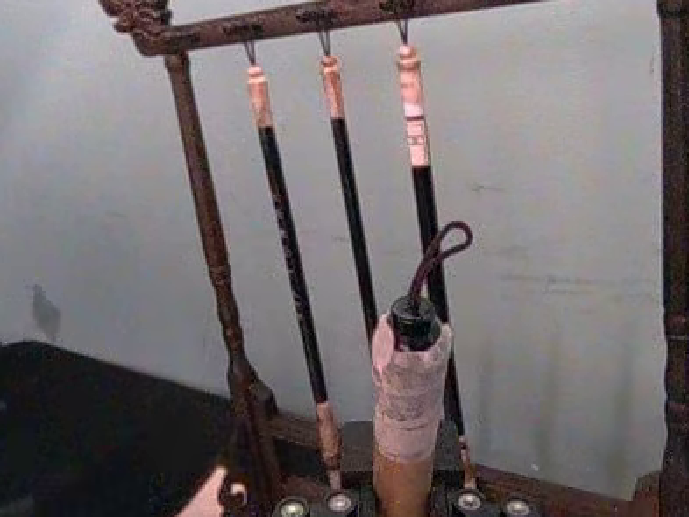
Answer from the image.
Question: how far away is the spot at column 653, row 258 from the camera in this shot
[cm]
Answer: Roughly 38.1 cm

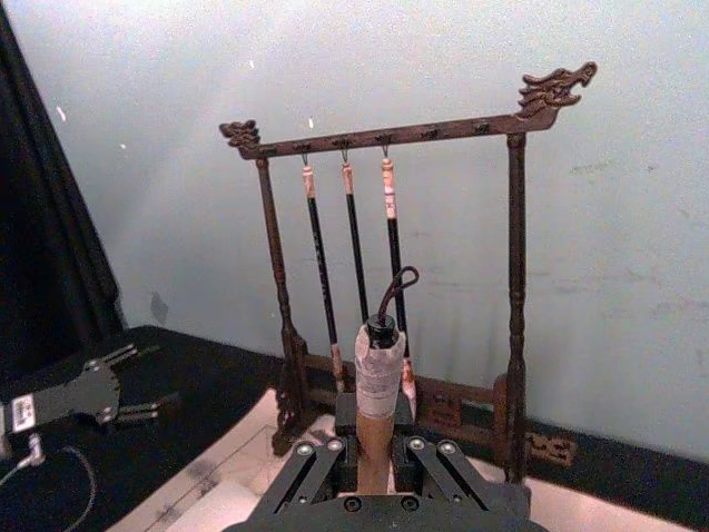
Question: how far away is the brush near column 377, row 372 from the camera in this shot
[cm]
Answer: Roughly 12.4 cm

